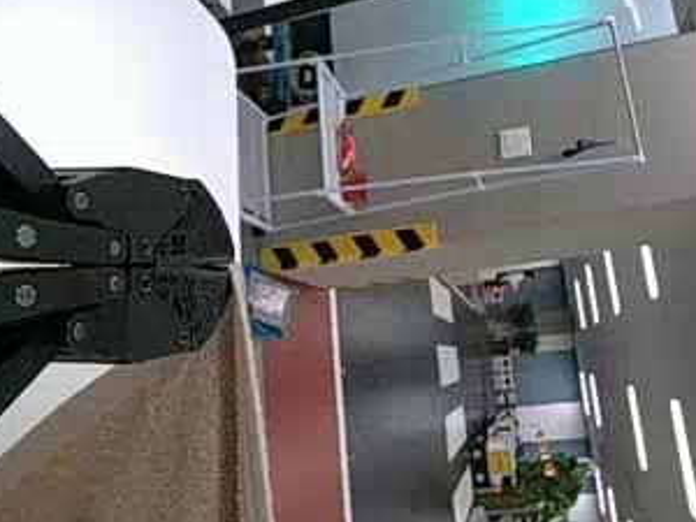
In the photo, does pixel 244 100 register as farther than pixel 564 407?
No

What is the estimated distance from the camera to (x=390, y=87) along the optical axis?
2.228m

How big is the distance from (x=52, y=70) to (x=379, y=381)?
12.138 ft

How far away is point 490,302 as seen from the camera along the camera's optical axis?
13.999 metres

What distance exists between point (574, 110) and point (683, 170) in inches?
18.49

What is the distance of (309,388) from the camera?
8.848 ft

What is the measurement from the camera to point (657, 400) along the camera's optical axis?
604.2 centimetres

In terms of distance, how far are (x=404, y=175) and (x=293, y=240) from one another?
1.822ft

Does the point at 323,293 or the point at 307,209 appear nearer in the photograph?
the point at 307,209

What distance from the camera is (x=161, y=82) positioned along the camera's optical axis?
0.473 m

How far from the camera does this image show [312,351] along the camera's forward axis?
2.784 m

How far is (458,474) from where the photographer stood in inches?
261.77

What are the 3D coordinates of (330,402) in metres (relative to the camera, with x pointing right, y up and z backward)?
(-0.093, -0.816, -2.915)

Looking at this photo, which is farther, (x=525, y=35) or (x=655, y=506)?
(x=655, y=506)

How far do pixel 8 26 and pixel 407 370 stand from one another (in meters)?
4.681

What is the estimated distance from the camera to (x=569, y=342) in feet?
45.179

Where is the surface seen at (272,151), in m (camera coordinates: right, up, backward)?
(-0.335, 0.495, -2.335)
